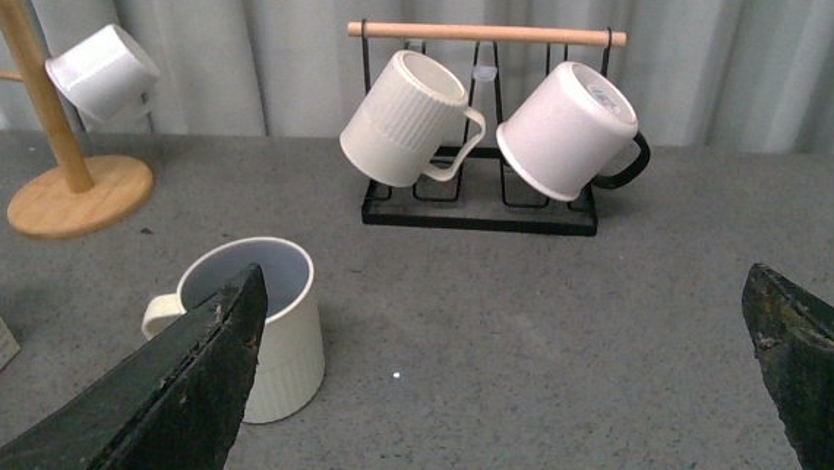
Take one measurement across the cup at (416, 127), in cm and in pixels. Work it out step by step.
Real size ≈ 11.5 cm
Edge pixels: (380, 181), (453, 74)
Size in the image = √((453 − 380)² + (181 − 74)²) = 130 px
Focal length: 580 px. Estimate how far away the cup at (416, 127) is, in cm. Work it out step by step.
Distance from the camera = focal length × real size / size in the image = 580 × 11.5 / 130 = 51.3 cm
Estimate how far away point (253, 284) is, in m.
0.093
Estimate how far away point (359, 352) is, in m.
0.433
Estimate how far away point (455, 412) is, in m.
0.391
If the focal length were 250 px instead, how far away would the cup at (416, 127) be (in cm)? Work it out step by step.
Distance from the camera = focal length × real size / size in the image = 250 × 11.5 / 130 = 22.1 cm
